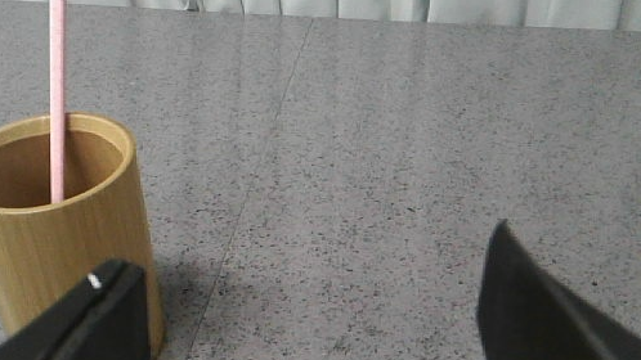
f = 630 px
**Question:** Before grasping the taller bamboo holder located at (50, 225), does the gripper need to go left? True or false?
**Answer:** true

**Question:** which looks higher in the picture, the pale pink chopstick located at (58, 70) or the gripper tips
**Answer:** In the picture, the pale pink chopstick located at (58, 70) appears higher than the gripper tips.

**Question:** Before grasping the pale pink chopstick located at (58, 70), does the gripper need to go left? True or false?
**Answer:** true

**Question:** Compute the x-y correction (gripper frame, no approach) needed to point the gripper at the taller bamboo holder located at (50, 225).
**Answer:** It's 4.3 inches left and 2.6 inches down in the gripper's frame.

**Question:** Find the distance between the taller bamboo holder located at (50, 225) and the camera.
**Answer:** Looks like 10.8 inches.

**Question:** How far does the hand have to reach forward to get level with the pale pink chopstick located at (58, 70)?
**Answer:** Around 8.1 inches to go.

